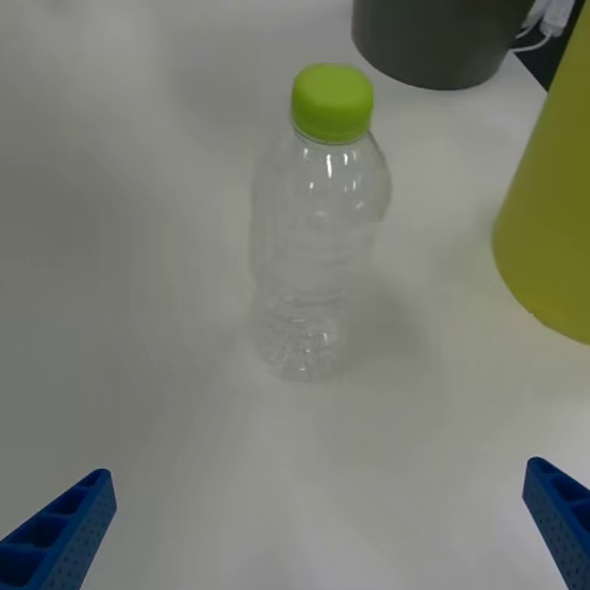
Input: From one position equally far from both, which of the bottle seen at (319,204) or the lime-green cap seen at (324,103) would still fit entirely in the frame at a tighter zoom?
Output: The lime-green cap
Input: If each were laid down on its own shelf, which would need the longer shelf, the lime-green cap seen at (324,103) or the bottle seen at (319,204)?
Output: The bottle
